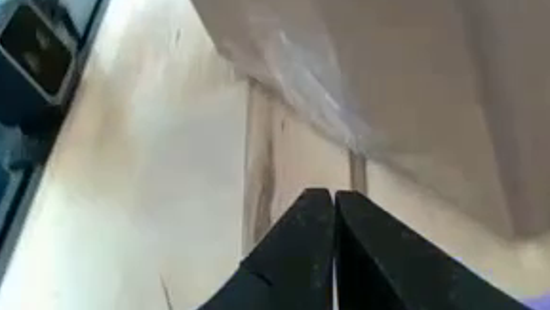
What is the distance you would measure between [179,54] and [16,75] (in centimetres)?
7.5

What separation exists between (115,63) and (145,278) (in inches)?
5.77

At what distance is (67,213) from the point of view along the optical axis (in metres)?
0.244

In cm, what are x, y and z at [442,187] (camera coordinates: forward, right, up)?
(17.1, 4.6, -0.9)

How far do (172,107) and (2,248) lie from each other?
87 millimetres

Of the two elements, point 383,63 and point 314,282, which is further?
point 383,63

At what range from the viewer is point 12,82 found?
0.915ft

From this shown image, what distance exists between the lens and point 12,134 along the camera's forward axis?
29.5 cm

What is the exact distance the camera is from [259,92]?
0.251 m

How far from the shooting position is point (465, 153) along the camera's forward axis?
0.479 ft

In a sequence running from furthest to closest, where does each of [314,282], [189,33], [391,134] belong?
[189,33], [391,134], [314,282]

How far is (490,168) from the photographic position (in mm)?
141

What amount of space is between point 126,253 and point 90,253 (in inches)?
0.64

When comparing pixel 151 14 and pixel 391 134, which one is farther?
pixel 151 14

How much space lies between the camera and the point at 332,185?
0.657ft

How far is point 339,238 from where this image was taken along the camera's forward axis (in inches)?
3.55

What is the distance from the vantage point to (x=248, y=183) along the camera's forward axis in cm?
21.6

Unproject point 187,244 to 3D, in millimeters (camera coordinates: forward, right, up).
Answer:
(207, -29, -29)

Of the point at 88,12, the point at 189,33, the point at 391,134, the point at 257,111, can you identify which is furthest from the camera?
the point at 88,12

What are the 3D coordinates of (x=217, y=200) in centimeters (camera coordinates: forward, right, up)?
(21.6, -2.0, -1.5)

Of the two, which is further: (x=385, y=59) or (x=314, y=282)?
(x=385, y=59)

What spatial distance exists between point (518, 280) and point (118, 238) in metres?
0.135

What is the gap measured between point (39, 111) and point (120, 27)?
0.078m
